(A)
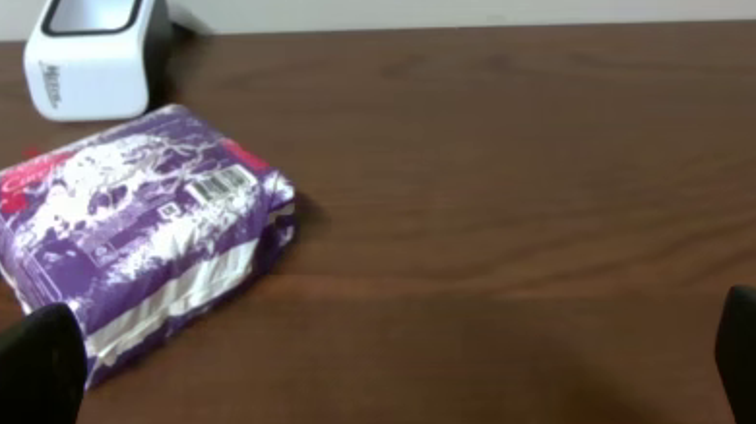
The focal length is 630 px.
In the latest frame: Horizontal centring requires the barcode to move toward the right.
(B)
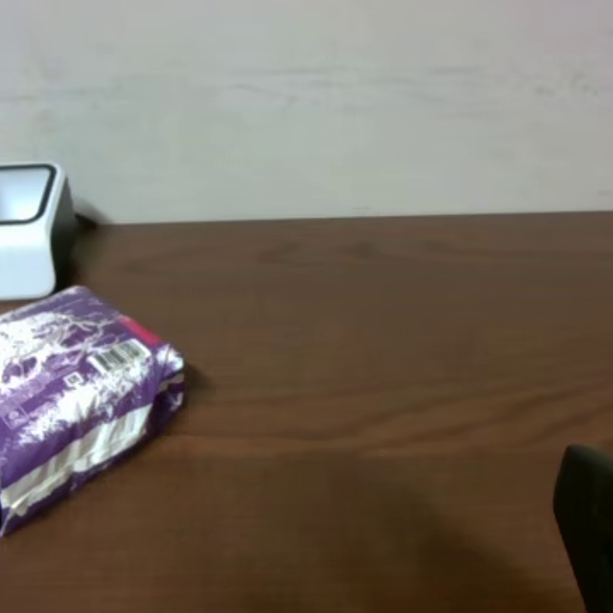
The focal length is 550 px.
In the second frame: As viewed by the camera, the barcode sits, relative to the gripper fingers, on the left.
